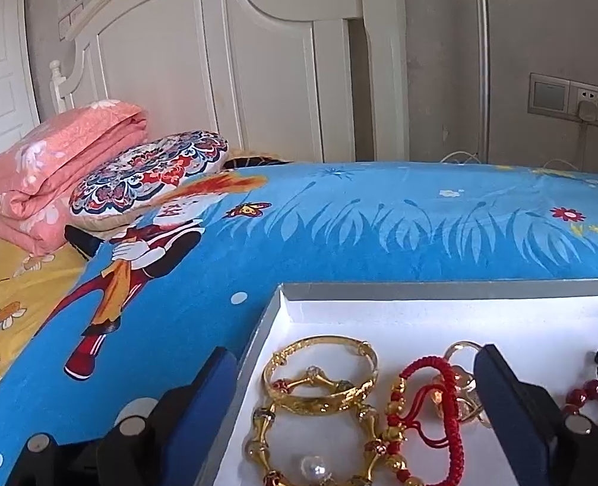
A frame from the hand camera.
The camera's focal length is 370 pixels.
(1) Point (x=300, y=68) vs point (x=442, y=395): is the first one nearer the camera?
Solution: Nope.
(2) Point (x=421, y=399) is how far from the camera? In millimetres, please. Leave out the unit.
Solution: 152
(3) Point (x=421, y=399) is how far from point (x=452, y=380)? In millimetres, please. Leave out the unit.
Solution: 19
